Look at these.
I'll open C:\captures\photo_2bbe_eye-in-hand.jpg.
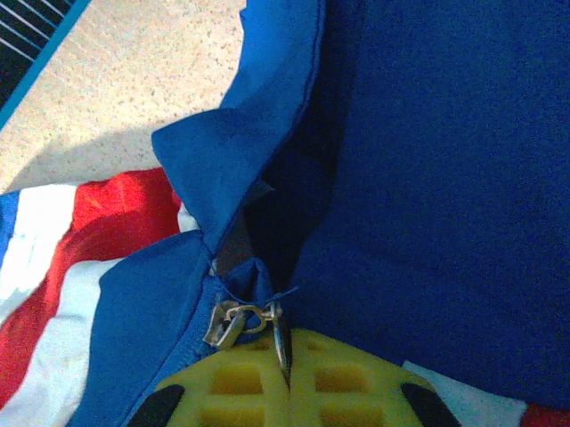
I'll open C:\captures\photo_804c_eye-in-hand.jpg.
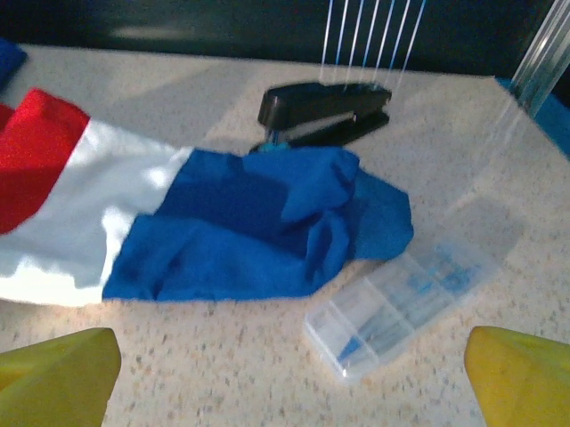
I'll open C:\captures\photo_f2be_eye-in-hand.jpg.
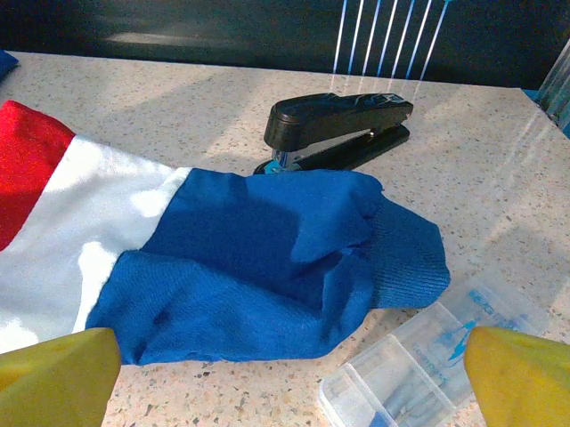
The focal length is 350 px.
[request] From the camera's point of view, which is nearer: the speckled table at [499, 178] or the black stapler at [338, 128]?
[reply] the black stapler
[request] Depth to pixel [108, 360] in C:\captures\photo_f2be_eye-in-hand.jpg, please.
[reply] about 8.9 centimetres
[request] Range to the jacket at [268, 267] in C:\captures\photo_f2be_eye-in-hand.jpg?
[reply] about 18.0 centimetres
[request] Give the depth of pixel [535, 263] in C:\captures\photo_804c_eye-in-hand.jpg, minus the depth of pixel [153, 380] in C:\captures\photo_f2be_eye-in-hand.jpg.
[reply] 7.9 centimetres
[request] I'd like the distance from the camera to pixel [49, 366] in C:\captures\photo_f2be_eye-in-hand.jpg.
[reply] about 7.0 centimetres
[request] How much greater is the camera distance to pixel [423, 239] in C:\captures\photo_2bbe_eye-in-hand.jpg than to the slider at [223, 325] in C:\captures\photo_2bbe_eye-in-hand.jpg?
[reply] about 5.4 centimetres
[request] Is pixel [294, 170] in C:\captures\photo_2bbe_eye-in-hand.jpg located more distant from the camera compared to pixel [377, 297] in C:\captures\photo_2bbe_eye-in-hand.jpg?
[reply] yes
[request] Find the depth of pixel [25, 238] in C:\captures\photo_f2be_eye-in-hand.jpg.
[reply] about 20.5 centimetres
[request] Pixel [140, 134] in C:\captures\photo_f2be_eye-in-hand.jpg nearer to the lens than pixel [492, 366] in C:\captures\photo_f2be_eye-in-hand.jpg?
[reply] no
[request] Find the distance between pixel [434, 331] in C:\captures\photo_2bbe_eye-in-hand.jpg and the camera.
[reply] about 11.8 centimetres
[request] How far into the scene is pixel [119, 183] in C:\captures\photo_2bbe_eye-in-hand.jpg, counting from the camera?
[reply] about 23.7 centimetres
